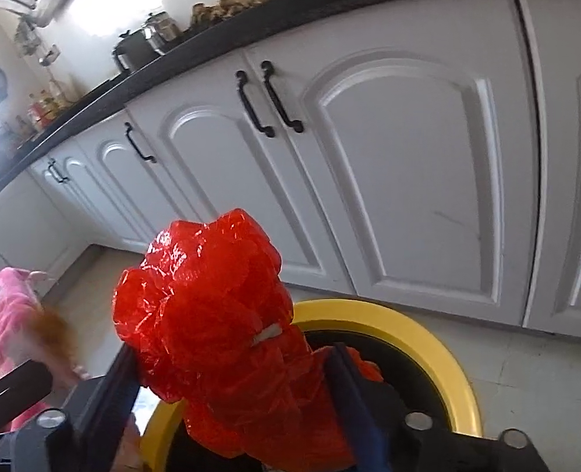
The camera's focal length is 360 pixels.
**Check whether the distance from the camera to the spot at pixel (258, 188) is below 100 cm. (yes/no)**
Yes.

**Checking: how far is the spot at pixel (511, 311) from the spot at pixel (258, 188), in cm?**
~56.8 cm.

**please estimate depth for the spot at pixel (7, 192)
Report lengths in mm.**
~1416 mm.

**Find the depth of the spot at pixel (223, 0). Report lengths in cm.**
~81.3 cm.

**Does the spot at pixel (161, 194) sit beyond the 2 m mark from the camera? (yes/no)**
No.

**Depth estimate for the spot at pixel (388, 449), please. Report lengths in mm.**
~67 mm.

